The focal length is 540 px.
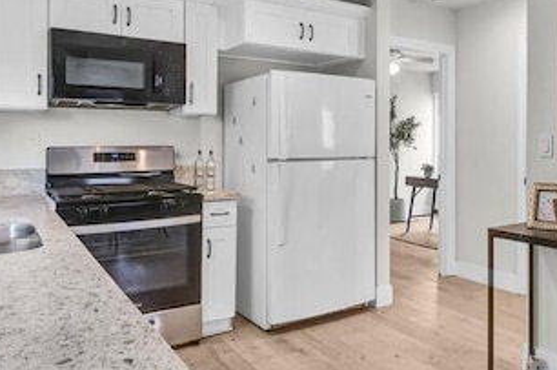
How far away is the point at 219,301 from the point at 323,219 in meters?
0.81

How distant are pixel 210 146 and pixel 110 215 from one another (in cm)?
103

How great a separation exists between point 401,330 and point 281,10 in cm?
219

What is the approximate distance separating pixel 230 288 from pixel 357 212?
97cm

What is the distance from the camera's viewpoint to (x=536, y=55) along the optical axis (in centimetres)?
254

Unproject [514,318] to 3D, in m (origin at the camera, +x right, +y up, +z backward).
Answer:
(1.60, -0.90, -3.54)

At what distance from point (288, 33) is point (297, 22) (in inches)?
4.3

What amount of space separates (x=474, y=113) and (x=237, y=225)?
224cm

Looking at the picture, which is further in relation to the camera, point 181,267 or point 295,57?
point 295,57

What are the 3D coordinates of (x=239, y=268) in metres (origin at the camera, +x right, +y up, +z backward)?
(-0.24, -0.56, -3.80)

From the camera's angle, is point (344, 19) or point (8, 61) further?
point (344, 19)

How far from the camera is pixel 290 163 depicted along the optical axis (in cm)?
341

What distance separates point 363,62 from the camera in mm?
3882

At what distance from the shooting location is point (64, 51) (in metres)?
3.05

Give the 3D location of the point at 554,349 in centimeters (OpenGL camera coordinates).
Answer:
(135, -80, -254)

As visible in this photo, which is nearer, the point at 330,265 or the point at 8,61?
the point at 8,61

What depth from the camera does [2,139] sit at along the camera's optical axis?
3.29 m

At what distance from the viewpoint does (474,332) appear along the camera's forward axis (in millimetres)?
3312

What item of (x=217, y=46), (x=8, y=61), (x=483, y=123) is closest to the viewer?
(x=8, y=61)

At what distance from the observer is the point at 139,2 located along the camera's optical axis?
3.29 m

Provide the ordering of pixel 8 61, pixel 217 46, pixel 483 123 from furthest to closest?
pixel 483 123, pixel 217 46, pixel 8 61

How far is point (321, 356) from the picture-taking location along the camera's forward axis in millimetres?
3092

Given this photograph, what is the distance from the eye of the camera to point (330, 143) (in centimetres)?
355
